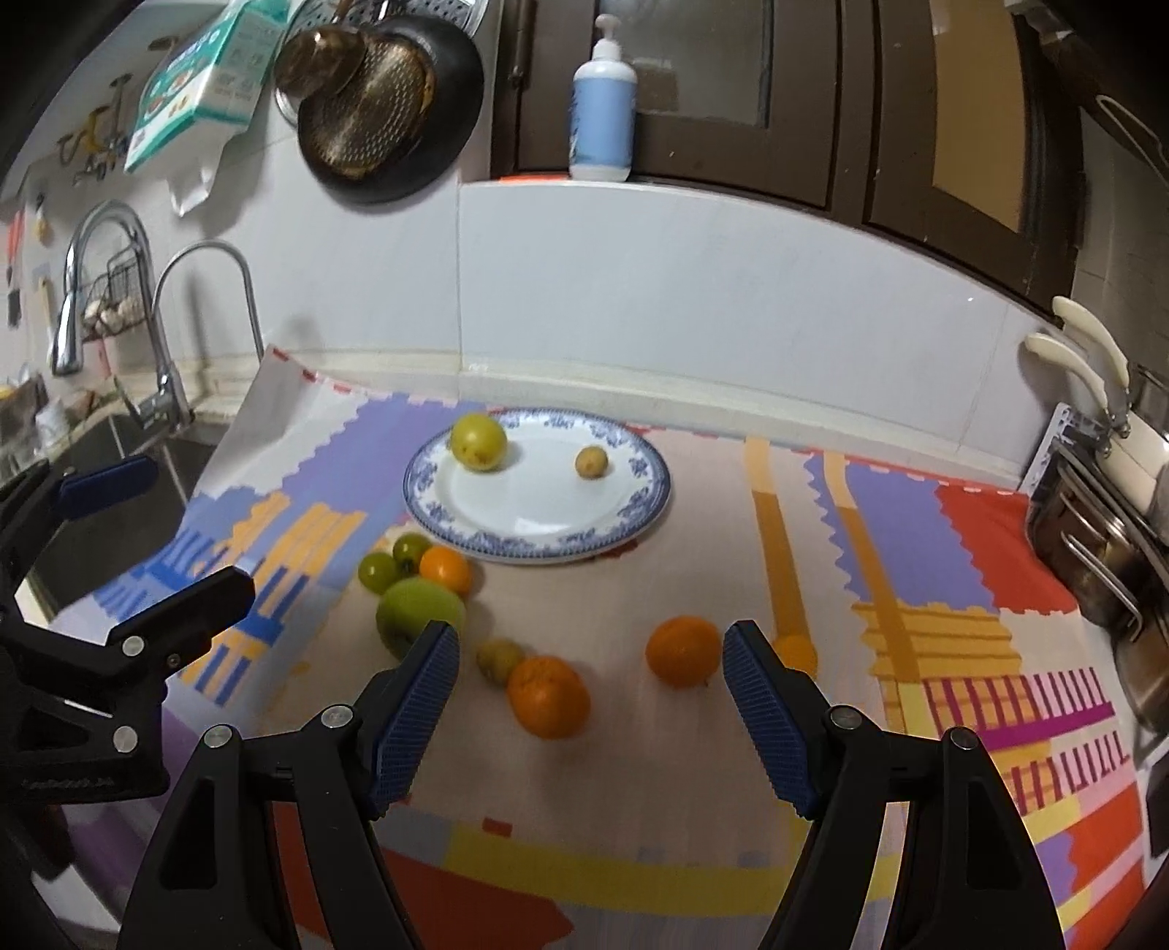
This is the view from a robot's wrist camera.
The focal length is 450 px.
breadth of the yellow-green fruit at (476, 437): 48 millimeters
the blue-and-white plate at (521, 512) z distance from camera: 341 millimeters
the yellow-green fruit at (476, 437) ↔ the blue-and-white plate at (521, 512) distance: 73 millimeters
